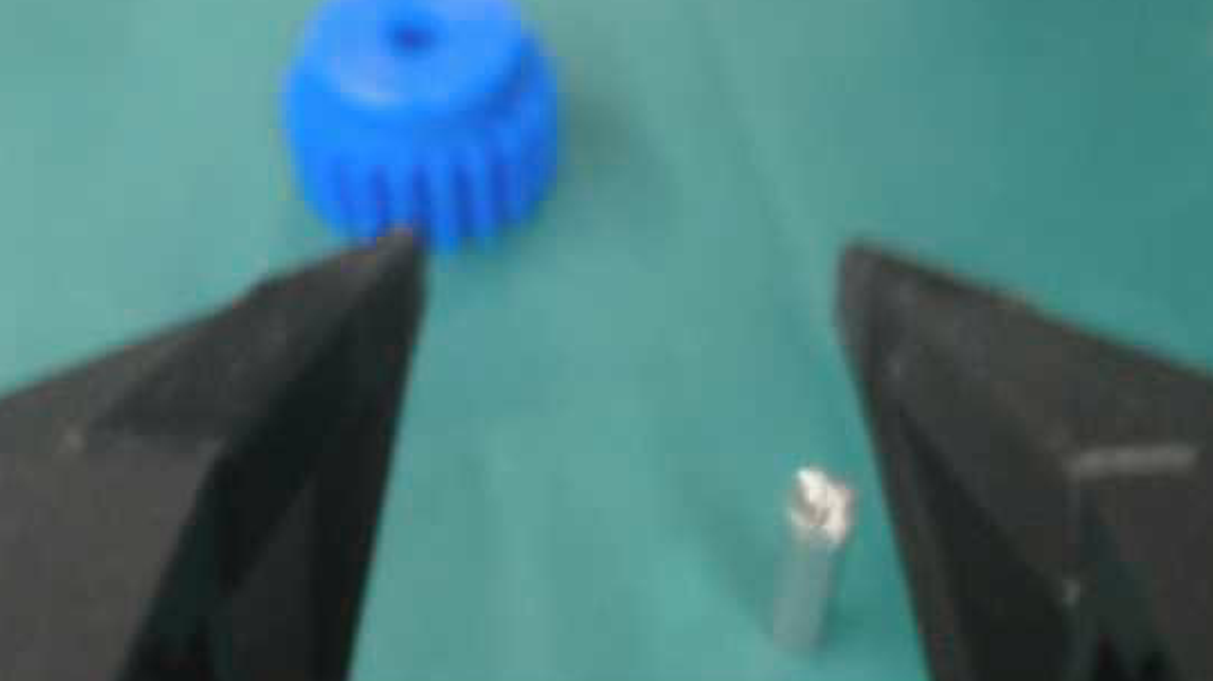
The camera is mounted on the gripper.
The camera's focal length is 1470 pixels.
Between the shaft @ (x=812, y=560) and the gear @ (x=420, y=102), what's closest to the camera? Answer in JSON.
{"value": "shaft"}
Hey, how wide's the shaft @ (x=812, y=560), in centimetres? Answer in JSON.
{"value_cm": 1.0}
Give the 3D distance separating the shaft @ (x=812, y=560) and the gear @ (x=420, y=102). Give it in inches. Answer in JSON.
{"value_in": 5.3}
